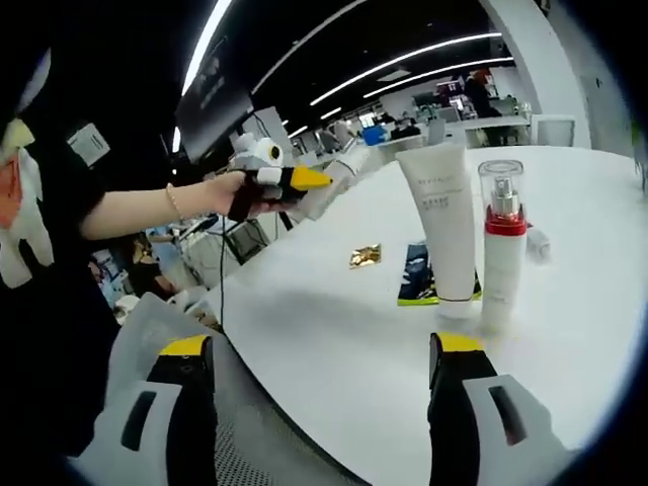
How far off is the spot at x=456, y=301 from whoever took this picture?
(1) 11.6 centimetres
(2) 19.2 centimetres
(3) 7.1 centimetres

(2)

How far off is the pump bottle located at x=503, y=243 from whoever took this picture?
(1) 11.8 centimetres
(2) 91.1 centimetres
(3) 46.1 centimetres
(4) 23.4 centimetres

(1)

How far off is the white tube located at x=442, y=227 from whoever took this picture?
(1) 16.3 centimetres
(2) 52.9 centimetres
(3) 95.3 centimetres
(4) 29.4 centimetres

(1)

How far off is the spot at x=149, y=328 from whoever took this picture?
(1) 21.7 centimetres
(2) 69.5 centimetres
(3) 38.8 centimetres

(1)

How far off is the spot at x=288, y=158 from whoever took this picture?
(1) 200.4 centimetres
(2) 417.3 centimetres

(2)

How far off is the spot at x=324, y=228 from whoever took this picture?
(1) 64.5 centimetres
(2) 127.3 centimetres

(1)

